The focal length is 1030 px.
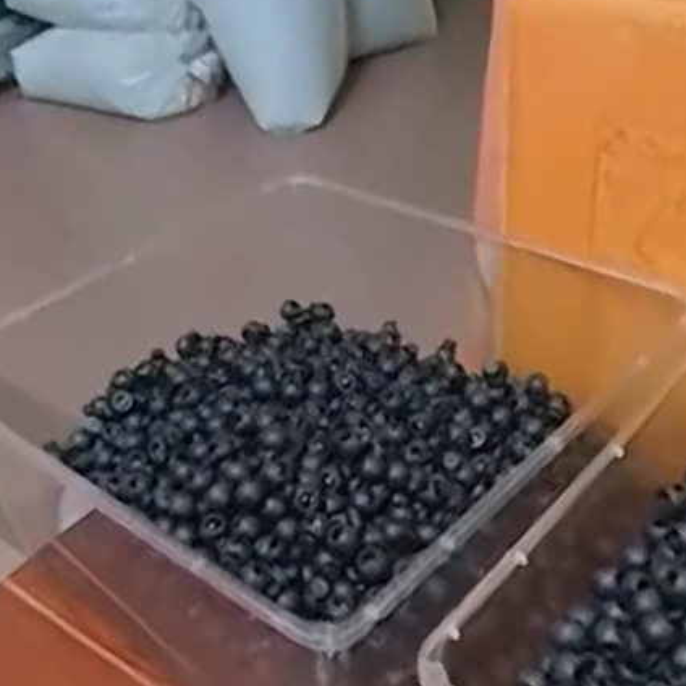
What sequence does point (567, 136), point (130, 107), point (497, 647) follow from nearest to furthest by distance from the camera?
point (497, 647) < point (567, 136) < point (130, 107)

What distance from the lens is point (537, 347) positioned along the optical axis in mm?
617

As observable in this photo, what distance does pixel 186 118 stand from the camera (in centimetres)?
278.3

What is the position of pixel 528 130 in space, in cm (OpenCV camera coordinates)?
(10.1, -11.6, 56.9)

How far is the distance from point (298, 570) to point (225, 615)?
4.0cm

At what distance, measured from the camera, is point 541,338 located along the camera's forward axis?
615 mm

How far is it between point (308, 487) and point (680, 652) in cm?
18.1

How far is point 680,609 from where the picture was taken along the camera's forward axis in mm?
434

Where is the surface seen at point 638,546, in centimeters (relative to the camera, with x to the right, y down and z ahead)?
(13.3, 9.2, 47.5)

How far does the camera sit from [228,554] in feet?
1.583

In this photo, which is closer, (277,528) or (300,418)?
(277,528)

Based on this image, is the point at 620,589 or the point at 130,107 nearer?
the point at 620,589

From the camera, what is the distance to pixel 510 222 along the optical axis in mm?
601

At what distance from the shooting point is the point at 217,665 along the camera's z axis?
0.475 m

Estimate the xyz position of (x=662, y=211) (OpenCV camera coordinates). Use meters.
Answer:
(0.167, -0.069, 0.548)

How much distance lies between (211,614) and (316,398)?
6.14 inches

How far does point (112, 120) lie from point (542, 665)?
2.551 m

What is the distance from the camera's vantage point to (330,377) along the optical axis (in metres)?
0.616

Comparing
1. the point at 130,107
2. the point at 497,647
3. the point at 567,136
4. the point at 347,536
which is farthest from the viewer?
the point at 130,107

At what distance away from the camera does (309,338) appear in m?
0.665

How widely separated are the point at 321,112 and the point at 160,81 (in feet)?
1.427

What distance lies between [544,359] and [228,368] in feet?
0.626

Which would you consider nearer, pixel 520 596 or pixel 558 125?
pixel 520 596
